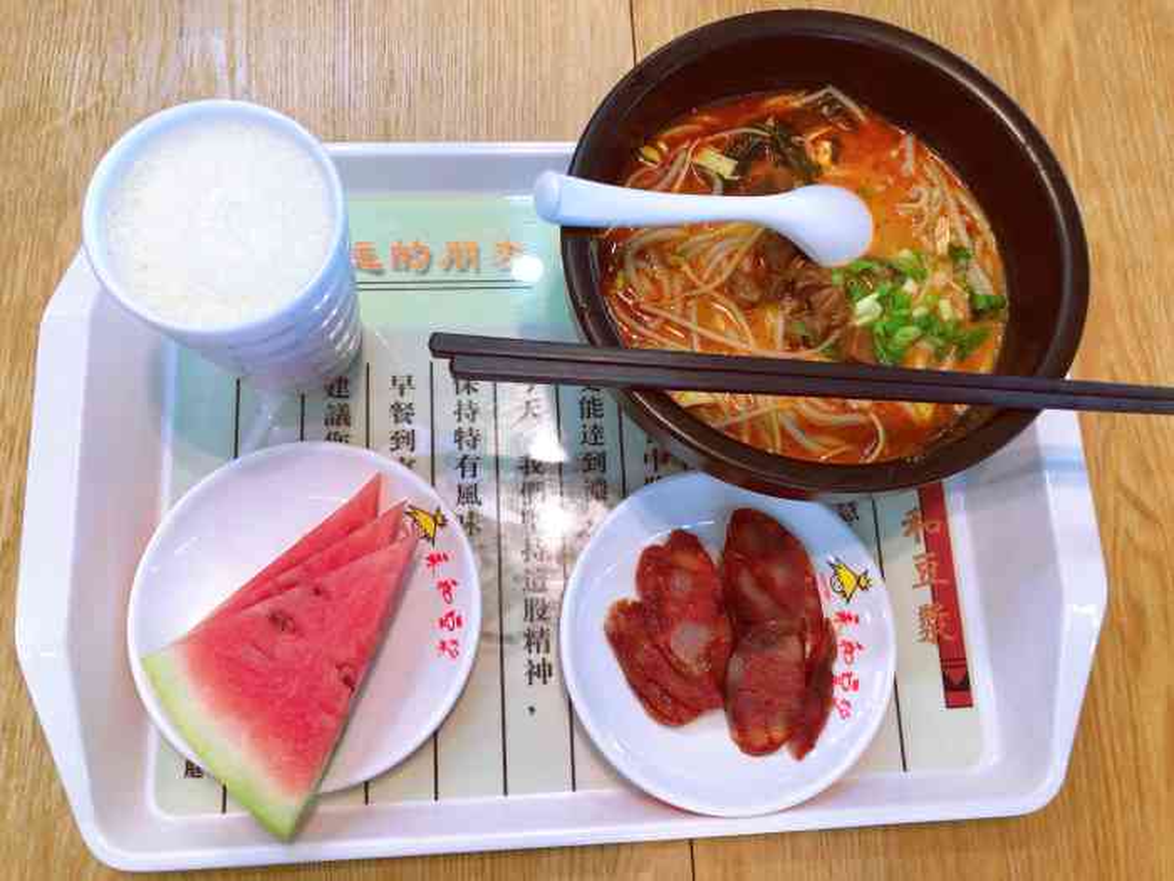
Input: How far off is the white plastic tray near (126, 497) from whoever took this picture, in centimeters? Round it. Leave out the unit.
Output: 51
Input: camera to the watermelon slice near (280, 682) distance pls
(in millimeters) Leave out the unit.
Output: 493
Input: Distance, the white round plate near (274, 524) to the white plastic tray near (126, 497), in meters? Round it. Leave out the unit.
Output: 0.06
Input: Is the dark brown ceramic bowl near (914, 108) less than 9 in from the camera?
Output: no
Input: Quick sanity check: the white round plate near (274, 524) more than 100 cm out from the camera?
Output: no
